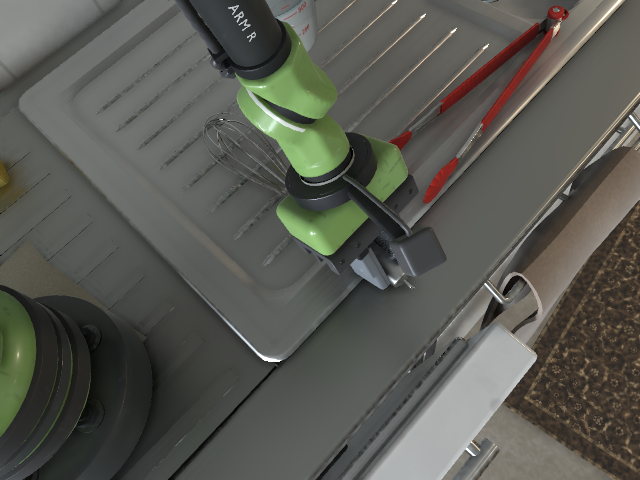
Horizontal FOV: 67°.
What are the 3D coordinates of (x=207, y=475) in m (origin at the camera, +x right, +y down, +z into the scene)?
(-0.093, 0.194, 0.397)

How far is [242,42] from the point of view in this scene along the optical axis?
0.245 metres

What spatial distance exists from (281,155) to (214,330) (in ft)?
0.661

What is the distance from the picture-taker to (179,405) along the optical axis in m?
0.425

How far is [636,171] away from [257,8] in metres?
0.452

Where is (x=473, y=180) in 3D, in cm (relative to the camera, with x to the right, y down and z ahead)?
(15.2, -5.9, 47.6)

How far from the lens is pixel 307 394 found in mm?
412

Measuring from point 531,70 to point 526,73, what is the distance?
20 mm

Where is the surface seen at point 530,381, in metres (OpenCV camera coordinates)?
(0.532, 0.358, 1.215)

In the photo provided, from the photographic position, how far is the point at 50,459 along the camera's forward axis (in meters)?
0.375

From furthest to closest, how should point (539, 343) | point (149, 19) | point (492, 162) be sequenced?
point (539, 343)
point (149, 19)
point (492, 162)

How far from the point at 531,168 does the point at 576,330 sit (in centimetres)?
95.4

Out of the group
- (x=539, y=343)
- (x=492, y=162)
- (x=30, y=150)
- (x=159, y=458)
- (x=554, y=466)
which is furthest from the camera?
(x=539, y=343)

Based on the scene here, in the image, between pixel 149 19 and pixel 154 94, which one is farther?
pixel 149 19

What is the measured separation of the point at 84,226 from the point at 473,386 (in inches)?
17.37

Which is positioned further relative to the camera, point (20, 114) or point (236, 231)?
point (20, 114)

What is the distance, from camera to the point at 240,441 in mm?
404

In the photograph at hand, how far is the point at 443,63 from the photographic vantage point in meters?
0.547

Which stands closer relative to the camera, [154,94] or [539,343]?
[154,94]

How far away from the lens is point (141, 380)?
417 millimetres

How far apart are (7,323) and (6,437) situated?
0.073 m

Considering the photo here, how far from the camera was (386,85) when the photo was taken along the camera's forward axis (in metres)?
0.546

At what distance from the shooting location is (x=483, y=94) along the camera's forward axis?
20.35 inches
